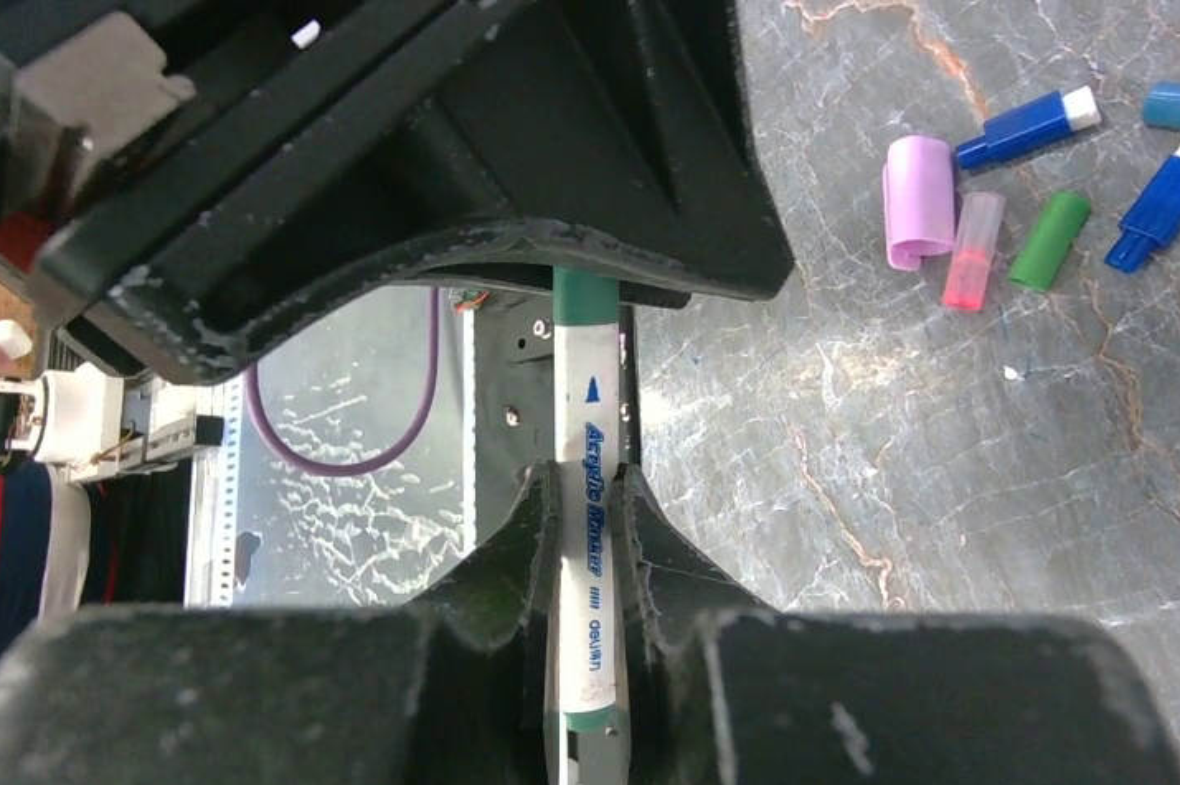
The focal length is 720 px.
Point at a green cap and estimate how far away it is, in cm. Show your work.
Location: (1062, 221)
Opposite edges: (1024, 286), (1076, 194)
Apparent size = sqrt((1076 - 1024)^2 + (286 - 194)^2) = 106 px
Real size: about 3.2 cm
Distance from the camera = focal length * real size / apparent size = 720 * 3.2 / 106 = 21.7 cm
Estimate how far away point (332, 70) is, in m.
0.074
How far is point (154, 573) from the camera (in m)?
0.859
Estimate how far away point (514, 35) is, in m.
0.097
